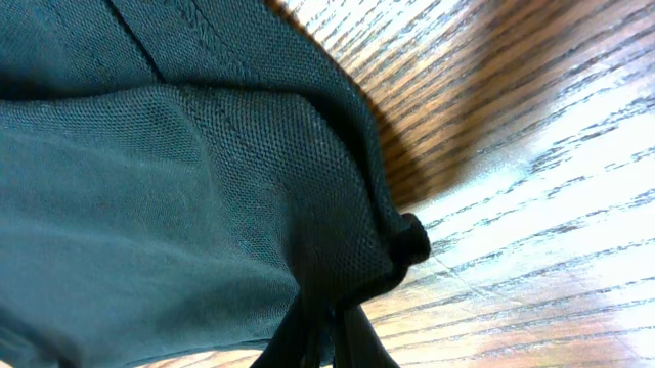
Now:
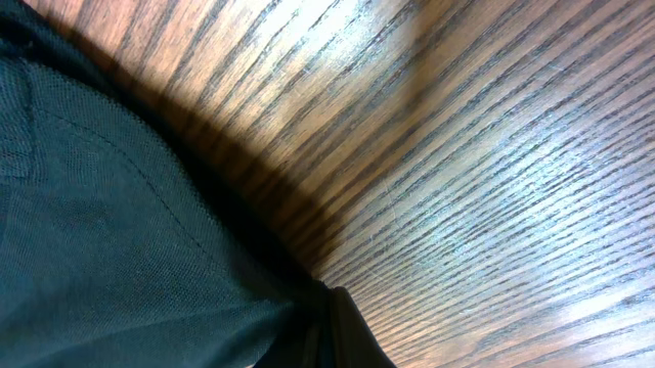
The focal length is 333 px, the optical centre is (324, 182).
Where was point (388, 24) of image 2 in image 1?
out of view
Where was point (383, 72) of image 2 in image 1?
out of view
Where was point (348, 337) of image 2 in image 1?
on the gripper
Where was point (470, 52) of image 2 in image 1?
out of view
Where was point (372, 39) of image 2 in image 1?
out of view
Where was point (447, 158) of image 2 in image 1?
out of view
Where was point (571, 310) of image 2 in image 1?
out of view
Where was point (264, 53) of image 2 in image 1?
out of view
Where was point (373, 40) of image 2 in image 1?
out of view
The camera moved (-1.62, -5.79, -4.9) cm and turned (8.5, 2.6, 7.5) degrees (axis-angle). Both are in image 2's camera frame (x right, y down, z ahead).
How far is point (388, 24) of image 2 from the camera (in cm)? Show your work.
Same point in image 1: out of view, so can't triangulate
Depth ≈ 7.4 cm
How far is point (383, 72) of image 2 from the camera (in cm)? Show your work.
Same point in image 1: out of view, so can't triangulate
Depth ≈ 8.0 cm
